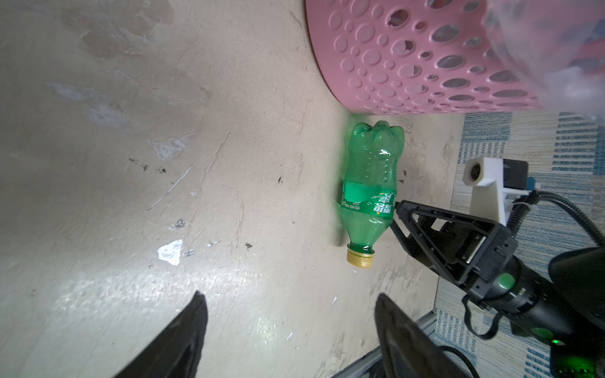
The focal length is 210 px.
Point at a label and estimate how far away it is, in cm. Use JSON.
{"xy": [379, 206], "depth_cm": 23.3}
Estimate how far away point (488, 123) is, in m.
0.627
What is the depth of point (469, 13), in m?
0.121
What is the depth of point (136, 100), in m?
0.134
